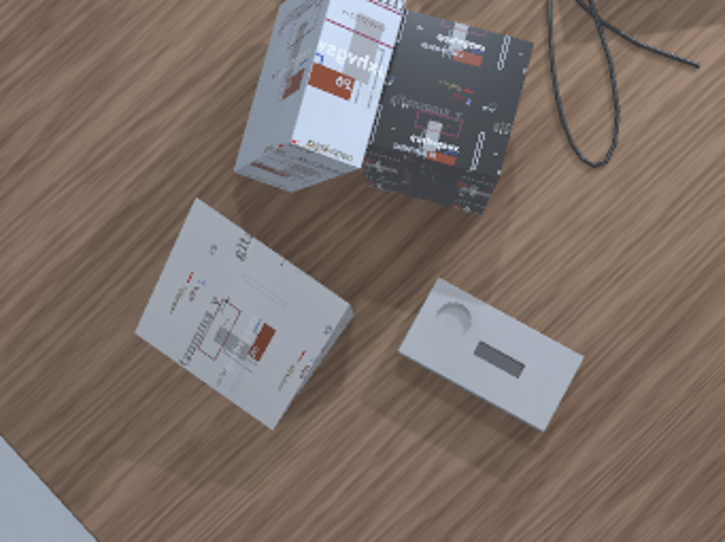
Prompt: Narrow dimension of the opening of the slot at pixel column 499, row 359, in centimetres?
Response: 1.0

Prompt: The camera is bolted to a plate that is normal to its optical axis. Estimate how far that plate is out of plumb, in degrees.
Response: 82

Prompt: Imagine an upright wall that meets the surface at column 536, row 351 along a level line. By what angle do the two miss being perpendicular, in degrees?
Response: 0

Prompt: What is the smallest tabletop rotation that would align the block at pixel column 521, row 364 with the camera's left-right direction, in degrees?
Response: 29

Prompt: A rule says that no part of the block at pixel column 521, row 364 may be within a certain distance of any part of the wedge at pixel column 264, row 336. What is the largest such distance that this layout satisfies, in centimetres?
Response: 3.9

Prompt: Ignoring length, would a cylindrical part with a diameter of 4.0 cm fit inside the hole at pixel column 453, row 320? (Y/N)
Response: N.

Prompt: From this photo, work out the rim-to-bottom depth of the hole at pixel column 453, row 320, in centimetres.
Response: 0.4

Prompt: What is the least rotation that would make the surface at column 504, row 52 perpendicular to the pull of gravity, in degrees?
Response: 0

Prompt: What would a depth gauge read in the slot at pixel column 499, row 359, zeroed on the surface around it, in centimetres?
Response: 1.6

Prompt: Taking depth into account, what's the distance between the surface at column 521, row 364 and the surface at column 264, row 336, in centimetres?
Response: 17.2

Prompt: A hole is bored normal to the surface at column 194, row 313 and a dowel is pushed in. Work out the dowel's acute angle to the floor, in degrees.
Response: 55

